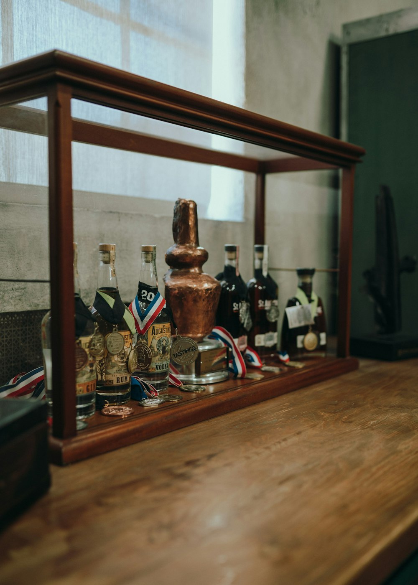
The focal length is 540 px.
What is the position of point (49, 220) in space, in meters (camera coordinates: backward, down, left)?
(-0.76, -0.10, 0.22)

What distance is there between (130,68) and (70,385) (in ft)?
2.95

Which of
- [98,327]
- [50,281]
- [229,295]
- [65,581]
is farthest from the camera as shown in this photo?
[229,295]

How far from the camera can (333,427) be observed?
3.08ft

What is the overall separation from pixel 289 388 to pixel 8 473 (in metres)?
0.72

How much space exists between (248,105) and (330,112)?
57 cm

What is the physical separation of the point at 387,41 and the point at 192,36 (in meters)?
0.85

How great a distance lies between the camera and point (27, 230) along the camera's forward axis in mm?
1061

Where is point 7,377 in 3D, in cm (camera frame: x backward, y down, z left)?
(-105, 17, 39)

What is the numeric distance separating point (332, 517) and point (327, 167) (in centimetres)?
106

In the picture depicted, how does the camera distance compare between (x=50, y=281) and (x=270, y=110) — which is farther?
(x=270, y=110)

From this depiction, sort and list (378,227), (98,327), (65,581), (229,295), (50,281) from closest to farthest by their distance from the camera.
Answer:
(65,581)
(50,281)
(98,327)
(229,295)
(378,227)

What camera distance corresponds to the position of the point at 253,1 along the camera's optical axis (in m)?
1.72

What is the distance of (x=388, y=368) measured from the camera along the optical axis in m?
1.47

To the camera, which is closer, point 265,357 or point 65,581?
point 65,581

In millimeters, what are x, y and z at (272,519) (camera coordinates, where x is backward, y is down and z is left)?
(-618, 260, -72)

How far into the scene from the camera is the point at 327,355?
57.7 inches

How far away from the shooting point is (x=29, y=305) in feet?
3.60

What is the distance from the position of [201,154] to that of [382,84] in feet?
3.18

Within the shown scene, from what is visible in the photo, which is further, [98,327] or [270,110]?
[270,110]

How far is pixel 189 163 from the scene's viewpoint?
59.3 inches

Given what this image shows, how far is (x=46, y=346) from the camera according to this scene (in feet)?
2.75

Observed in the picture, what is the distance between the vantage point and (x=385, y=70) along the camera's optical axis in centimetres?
199
